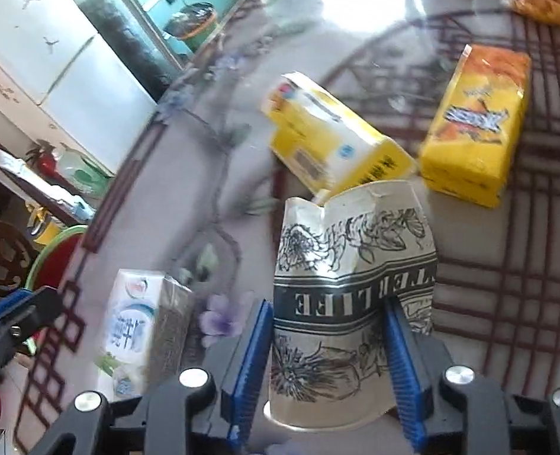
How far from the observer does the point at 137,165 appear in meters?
0.41

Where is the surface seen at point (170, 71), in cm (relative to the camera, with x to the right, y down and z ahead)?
(-63.0, -85.4, 183.7)

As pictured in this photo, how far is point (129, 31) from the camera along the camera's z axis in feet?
5.29

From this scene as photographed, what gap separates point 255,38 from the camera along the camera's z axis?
44.9 cm

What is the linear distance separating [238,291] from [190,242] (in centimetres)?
7.4

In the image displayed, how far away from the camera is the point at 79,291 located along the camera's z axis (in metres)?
0.36

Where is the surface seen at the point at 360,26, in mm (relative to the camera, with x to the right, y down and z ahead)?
(88, -236, 374)

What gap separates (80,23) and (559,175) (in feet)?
6.29

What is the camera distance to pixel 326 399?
10.9 cm

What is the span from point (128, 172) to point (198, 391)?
1.292ft

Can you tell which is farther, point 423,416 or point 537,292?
point 537,292

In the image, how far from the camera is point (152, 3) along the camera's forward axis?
5.671 ft

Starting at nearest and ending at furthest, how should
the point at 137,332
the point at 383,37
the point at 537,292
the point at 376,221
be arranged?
1. the point at 376,221
2. the point at 537,292
3. the point at 137,332
4. the point at 383,37

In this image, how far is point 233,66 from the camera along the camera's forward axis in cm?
43.2

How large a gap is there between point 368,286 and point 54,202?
2.754ft

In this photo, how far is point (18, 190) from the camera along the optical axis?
0.71 metres

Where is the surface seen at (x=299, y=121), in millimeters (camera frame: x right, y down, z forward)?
(13, -78, 261)

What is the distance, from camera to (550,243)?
190 mm

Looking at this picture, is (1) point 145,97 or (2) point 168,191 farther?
(1) point 145,97

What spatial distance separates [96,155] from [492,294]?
1.87m

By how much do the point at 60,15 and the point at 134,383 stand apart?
1.77 m

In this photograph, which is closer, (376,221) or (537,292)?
(376,221)

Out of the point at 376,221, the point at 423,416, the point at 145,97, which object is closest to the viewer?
the point at 423,416
